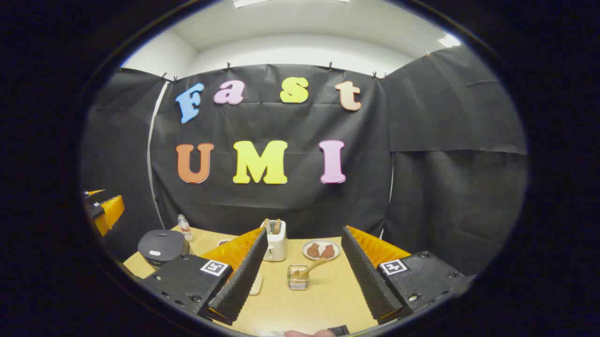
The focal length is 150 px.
The range from the camera to the spoon at column 318, row 263 is 382 millimeters.
distance from the spot at column 371, row 128 to the spoon at column 318, row 263 is roughly 981 millimeters
The spot at column 227, row 220 is at a depth of 883 millimeters.
The spot at column 374, row 147 appears at a camera distance of 951 millimeters.
The 3D distance between the spot at column 404, row 184 and the spot at column 247, row 66 comes to 1514 millimeters.
